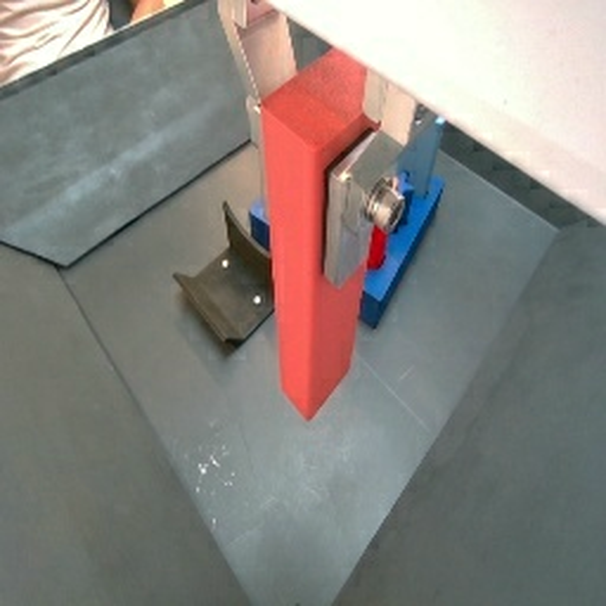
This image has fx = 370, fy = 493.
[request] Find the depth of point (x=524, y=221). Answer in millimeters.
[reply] 629 millimeters.
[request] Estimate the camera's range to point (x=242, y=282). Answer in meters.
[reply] 0.561 meters.
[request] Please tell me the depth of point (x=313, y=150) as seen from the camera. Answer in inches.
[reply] 4.2 inches.
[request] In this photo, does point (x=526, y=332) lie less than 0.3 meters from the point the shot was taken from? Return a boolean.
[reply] False
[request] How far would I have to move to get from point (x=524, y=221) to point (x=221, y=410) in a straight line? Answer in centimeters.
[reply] 55.3 centimeters.
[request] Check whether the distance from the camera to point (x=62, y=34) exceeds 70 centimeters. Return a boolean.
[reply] True
